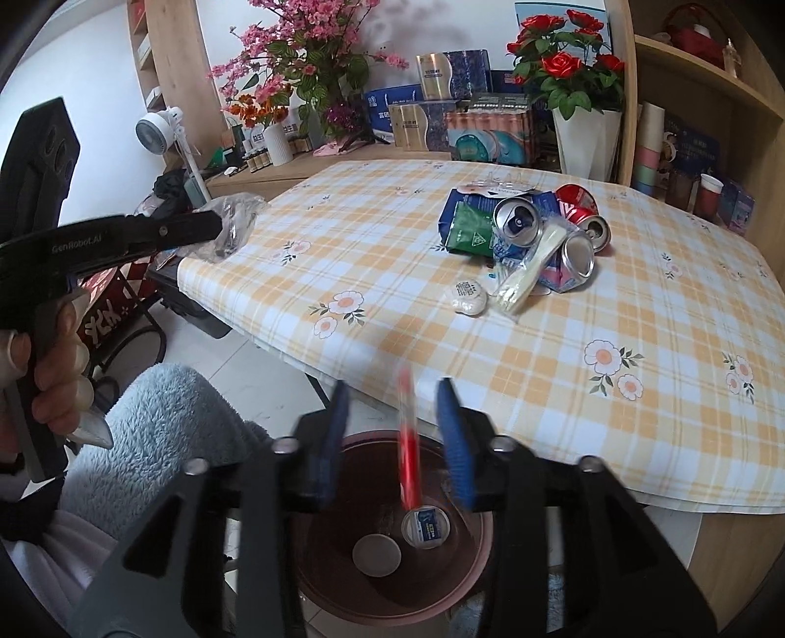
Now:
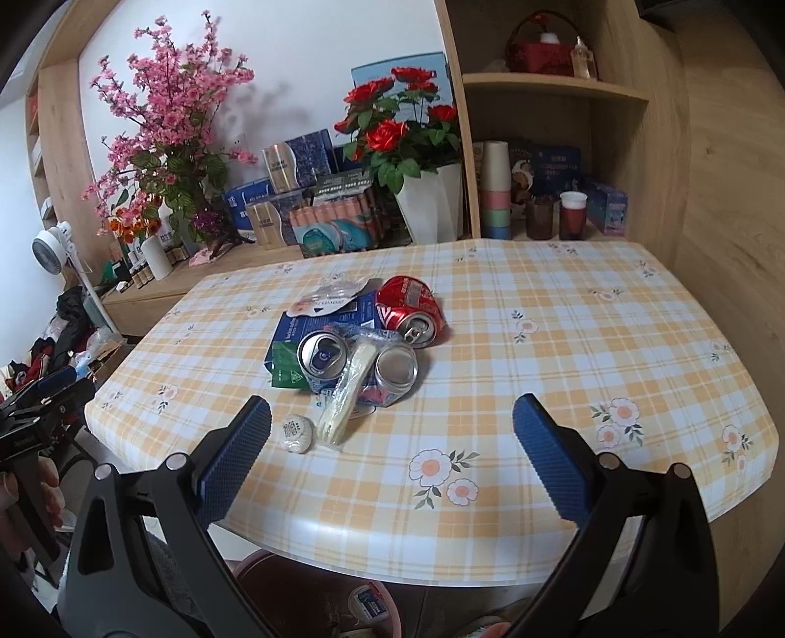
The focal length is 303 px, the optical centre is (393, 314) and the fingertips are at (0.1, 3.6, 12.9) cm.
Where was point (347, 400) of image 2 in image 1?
[533, 272]
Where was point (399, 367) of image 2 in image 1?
[581, 257]
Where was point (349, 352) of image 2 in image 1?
[541, 227]
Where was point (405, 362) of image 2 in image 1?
[586, 255]
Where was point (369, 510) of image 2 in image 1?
[545, 385]
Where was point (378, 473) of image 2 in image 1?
[555, 350]
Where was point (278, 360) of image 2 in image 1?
[460, 221]
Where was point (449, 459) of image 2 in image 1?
[619, 353]
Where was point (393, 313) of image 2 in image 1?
[575, 211]
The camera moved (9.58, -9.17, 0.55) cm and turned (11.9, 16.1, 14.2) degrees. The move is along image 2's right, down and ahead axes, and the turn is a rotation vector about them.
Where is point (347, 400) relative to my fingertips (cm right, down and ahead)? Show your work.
Same point in image 1: (533, 272)
Lens distortion: too large to triangulate
Depth ~ 29.6 cm
Right of the camera ~ -4.7 cm
Down from the camera ~ 8.7 cm
From the fingertips = (right, down, depth) - fingertips = (-4.7, 8.7, 29.6) - (0.1, 3.6, 12.9) = (-4.8, 5.1, 16.7) cm
Would closing now pinch that exact spot? no
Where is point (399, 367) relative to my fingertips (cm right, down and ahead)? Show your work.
Same point in image 1: (581, 257)
Lens distortion: too large to triangulate
Depth ~ 31.8 cm
Right of the camera = (x - centre x) * depth / focal length = (399 - 393) * 31.8 / 303 = 0.6 cm
Down from the camera = (y - centre y) * depth / focal length = (367 - 314) * 31.8 / 303 = 5.6 cm
From the fingertips = (right, down, depth) - fingertips = (0.6, 5.6, 31.8) - (0.1, 3.6, 12.9) = (0.5, 2.0, 18.9) cm
Would closing now pinch that exact spot? no
